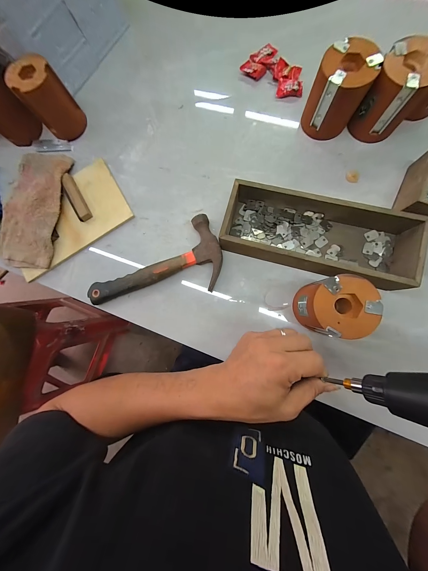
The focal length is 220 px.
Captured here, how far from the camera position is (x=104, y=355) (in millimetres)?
1022

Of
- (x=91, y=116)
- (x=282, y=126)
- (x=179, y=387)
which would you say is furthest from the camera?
(x=91, y=116)

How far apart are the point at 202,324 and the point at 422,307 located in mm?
354

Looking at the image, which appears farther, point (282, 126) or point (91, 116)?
point (91, 116)

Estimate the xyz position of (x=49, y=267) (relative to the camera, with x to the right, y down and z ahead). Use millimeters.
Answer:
(-318, -35, 416)

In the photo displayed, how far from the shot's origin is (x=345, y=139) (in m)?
0.39

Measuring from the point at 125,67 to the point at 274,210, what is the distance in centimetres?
44.3

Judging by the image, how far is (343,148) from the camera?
39.0cm

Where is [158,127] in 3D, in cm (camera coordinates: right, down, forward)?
(-11.0, -31.0, 42.3)

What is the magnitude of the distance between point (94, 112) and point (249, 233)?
1.394ft

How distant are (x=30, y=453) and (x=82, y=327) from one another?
0.73 m

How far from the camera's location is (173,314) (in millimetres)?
383

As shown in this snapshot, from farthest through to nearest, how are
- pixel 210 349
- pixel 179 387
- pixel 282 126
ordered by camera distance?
pixel 282 126
pixel 210 349
pixel 179 387

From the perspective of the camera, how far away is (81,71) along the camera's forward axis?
435 mm

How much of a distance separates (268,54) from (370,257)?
431 mm

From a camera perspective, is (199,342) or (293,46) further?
(293,46)

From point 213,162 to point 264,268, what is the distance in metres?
0.23

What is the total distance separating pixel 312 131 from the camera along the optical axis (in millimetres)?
386

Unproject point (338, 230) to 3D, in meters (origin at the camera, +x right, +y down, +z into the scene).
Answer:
(0.209, -0.093, 0.370)

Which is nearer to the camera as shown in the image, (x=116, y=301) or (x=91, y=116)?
(x=116, y=301)

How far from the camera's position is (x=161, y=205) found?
408 mm

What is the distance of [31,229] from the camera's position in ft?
1.35

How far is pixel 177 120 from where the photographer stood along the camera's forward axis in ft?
1.39
